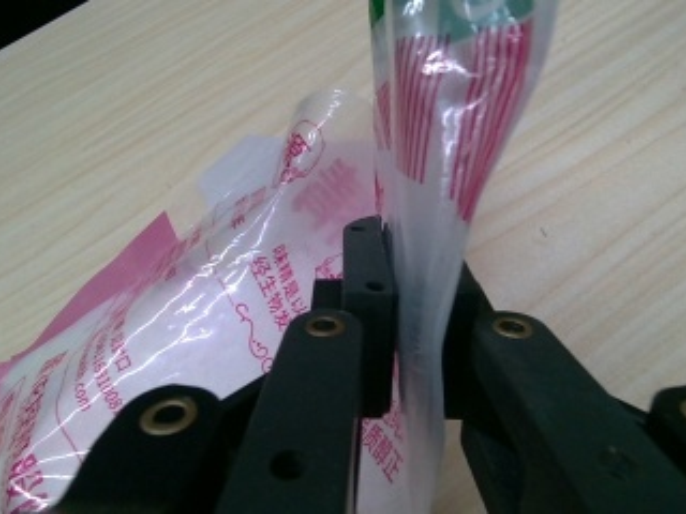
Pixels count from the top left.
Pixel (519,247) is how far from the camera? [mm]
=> About 146 mm from the camera.
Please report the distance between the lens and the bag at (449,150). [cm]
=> 7.4 cm.
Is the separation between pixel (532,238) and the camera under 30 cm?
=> yes
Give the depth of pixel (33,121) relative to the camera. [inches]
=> It's 11.0 in away.
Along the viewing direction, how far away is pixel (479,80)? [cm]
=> Pixel (479,80) sits about 7.1 cm away.
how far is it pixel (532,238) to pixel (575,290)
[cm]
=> I get 2.1 cm.
